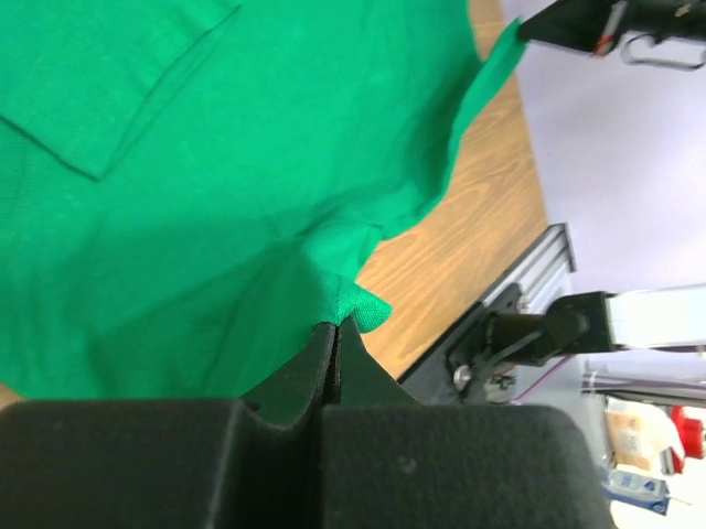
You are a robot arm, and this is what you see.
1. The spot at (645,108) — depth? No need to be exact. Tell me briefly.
Roughly 588 millimeters from the viewpoint.
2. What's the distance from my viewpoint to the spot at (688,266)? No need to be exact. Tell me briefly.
The camera is 645 millimeters from the spot at (688,266).
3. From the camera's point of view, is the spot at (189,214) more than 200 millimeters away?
Yes.
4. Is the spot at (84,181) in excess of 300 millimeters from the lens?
No.
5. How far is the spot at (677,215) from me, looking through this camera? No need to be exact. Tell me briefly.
That's 626 millimeters.
